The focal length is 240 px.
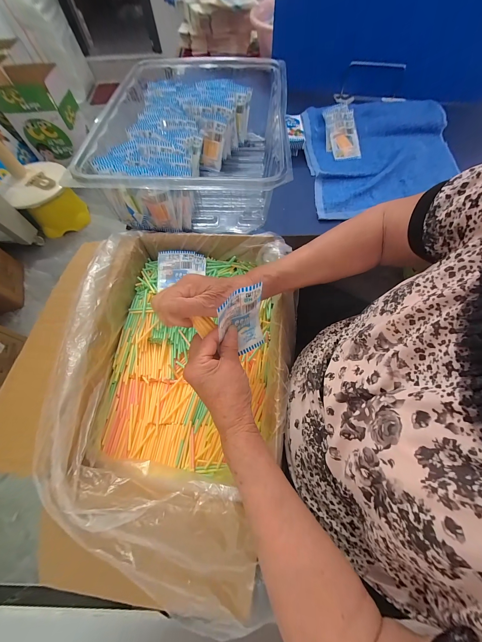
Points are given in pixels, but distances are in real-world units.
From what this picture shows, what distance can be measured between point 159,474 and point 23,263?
1603 millimetres

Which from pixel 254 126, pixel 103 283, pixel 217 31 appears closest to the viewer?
pixel 103 283

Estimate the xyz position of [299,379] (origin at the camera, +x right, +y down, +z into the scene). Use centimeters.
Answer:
(7.9, 8.0, 32.3)

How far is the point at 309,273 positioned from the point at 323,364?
122 millimetres

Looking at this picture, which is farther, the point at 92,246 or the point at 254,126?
the point at 254,126

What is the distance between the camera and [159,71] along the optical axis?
0.553 metres

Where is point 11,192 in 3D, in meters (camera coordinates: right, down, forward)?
(-1.120, -0.630, 1.156)

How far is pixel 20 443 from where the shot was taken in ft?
0.961

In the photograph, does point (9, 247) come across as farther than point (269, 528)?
Yes

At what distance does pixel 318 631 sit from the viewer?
6.65 inches

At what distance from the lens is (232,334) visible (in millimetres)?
295

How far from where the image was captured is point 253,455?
9.07 inches

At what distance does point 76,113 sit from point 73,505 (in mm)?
2156

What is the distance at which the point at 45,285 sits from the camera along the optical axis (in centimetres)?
126.3

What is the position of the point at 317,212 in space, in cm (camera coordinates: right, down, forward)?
(15.9, -22.6, 49.4)

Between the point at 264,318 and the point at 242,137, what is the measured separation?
50.5cm

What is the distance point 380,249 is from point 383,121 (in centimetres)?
56.3

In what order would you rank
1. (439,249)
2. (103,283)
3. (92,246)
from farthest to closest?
(92,246), (103,283), (439,249)

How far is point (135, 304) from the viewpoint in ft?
1.432

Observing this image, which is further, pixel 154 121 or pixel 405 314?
pixel 154 121

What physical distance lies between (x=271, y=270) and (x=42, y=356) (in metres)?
0.366

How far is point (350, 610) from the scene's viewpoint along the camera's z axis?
0.572 feet

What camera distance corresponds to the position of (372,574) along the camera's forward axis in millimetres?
245
